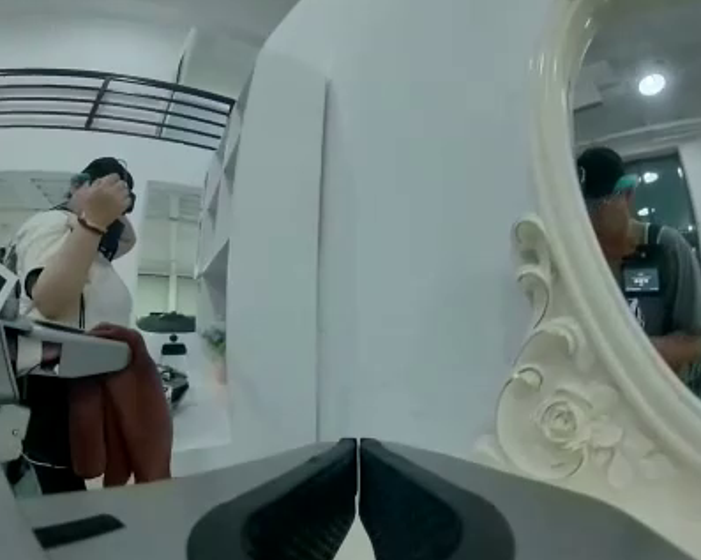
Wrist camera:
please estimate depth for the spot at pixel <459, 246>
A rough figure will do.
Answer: Around 41 centimetres
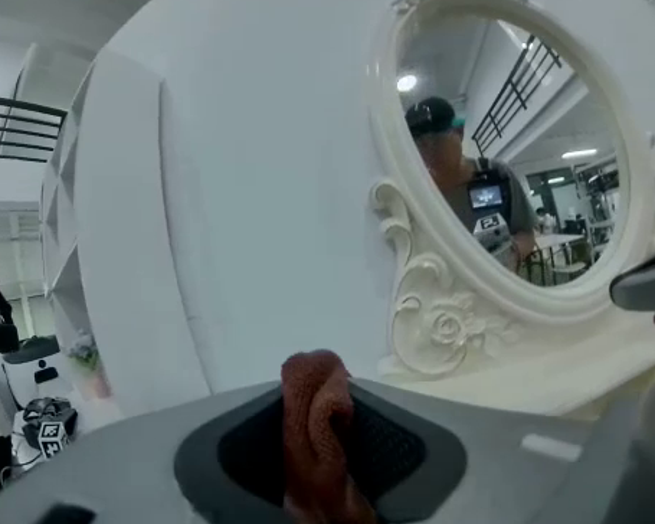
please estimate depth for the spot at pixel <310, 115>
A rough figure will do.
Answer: Around 39 centimetres
